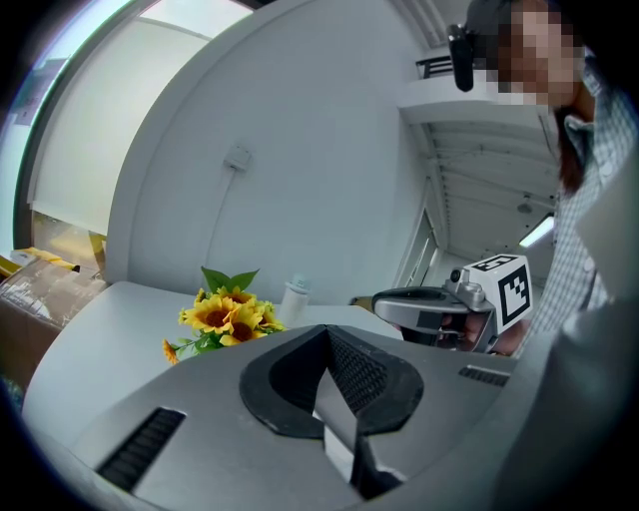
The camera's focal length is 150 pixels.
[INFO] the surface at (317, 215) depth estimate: 0.75 m.
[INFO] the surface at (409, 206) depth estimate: 1.51 m.
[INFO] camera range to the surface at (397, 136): 1.00 m.
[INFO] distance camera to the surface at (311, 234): 0.77 m.
